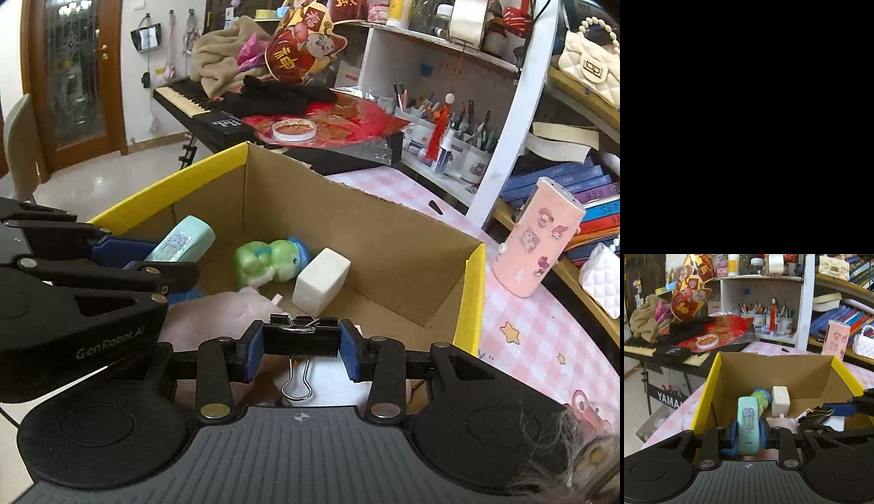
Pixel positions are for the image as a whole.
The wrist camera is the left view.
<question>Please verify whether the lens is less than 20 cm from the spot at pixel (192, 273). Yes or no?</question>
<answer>yes</answer>
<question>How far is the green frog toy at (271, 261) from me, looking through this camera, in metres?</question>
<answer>The green frog toy at (271, 261) sits about 0.260 m away.</answer>
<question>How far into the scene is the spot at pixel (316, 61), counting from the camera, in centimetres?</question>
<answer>It's 61.8 cm away.</answer>
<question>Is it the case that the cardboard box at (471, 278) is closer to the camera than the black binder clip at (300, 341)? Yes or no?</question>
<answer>no</answer>
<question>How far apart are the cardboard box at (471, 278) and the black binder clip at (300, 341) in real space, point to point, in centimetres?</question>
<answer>About 13.4 cm, straight-line.</answer>
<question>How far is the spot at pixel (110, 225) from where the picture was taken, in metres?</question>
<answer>Somewhere near 0.163 m.</answer>
